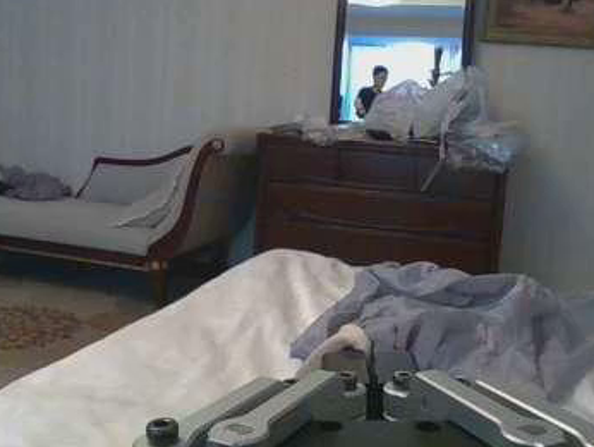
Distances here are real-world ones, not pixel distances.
The vector from the spot at pixel (292, 312) to the spot at pixel (423, 157) has a length of 1.87 meters.
The distance between the lens and the spot at pixel (509, 148) is 2.86 meters.
Judging by eye, the spot at pixel (436, 255) is 3.00 meters from the camera.
From the lens, the spot at pixel (457, 79) is about 3.05 meters away.
